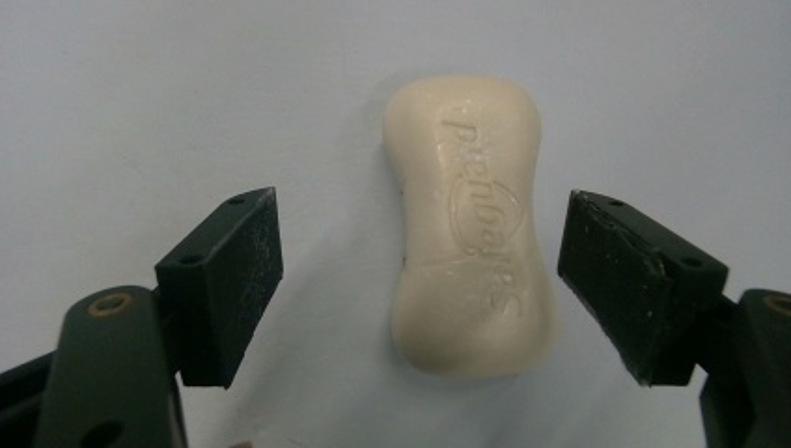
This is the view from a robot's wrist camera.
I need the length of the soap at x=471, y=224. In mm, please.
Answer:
93mm
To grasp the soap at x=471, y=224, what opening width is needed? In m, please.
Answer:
0.039m
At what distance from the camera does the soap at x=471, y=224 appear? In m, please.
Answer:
0.117m
